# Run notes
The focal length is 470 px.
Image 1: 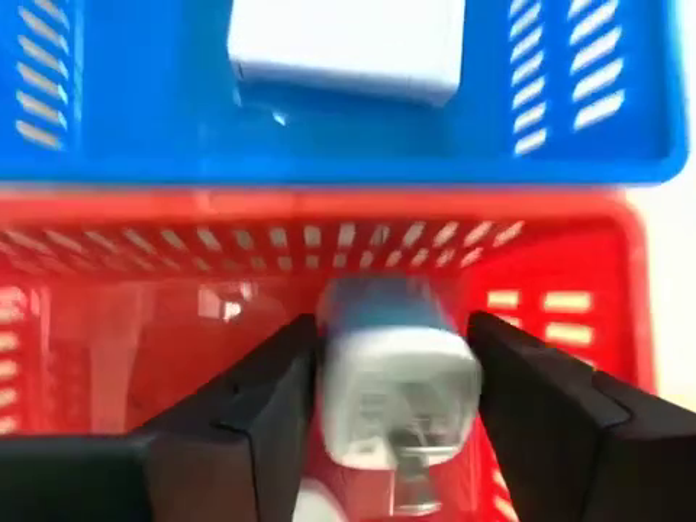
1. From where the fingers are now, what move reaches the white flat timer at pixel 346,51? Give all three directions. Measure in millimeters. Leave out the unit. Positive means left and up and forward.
13, 63, 42
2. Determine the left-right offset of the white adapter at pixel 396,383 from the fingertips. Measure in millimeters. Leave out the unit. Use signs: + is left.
4
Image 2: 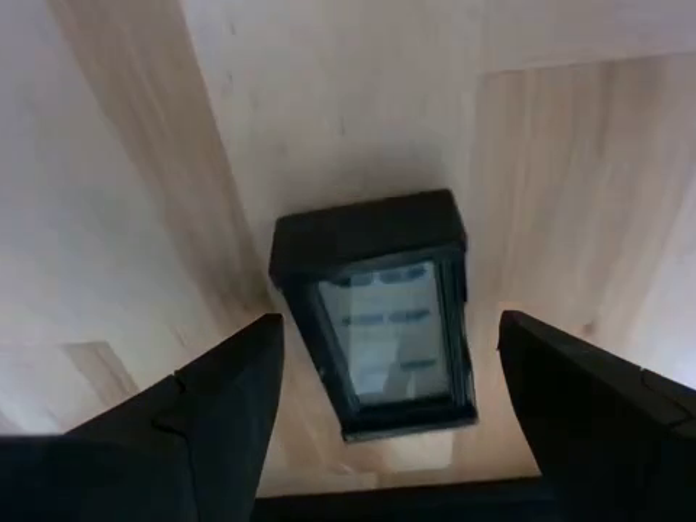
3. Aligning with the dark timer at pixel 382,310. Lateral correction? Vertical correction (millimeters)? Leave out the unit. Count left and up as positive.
5, 11
